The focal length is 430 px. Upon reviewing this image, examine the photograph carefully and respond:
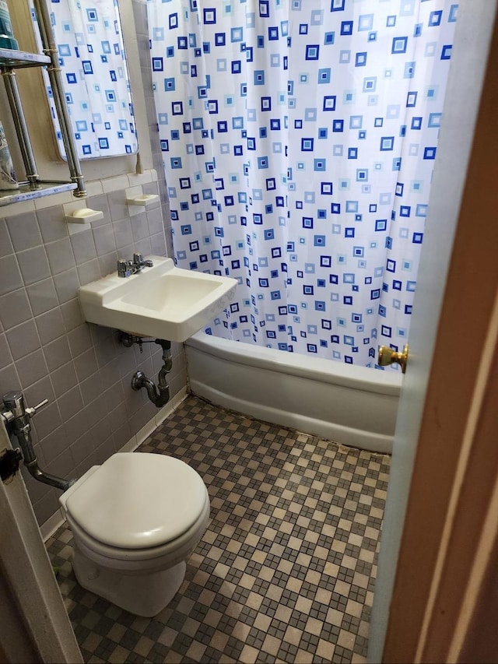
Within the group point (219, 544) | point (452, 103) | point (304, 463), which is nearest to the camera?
point (452, 103)

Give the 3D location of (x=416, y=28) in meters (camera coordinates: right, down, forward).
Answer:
(0.57, -1.03, 1.46)

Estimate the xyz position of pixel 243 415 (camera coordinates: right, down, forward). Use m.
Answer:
(-0.03, 0.44, 2.28)

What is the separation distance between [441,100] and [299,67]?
0.56 meters

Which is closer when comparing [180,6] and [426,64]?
[426,64]

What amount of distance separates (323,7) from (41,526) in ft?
7.22

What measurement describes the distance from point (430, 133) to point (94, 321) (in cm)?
143

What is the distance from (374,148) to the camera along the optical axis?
5.50ft

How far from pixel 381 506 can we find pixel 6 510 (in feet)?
4.92

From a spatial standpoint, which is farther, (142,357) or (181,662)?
(142,357)

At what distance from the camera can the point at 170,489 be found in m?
1.33

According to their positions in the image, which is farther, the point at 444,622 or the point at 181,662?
the point at 181,662

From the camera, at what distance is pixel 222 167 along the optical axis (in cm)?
201

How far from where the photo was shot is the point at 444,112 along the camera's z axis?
23.0 inches

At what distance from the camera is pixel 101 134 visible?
1.68 m

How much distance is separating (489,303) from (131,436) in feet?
6.39

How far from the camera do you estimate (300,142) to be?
1791 mm

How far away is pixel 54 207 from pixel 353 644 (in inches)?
66.9

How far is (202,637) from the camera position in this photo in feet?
4.38

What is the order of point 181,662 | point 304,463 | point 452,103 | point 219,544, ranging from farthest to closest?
point 304,463, point 219,544, point 181,662, point 452,103

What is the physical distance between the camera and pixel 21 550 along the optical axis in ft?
2.22

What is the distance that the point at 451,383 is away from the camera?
38cm

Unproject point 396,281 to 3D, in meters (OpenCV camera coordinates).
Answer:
(0.63, -0.22, 1.83)
